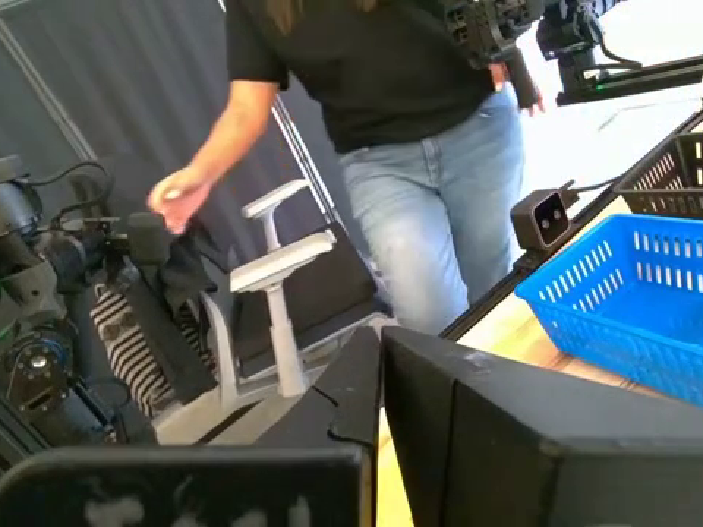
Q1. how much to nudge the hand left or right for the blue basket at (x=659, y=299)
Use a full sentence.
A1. The left/right gap between the gripper fingers and the blue basket at (x=659, y=299) measures 22.1 centimeters right.

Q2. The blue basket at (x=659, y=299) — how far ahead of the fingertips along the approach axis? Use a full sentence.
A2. Only counting the approach direction, the blue basket at (x=659, y=299) is forward of the fingertip plane by 21.4 centimeters.

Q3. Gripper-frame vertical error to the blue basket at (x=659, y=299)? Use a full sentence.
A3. In gripper coordinates, the vertical correction needed to align with the blue basket at (x=659, y=299) is 8.6 centimeters down.

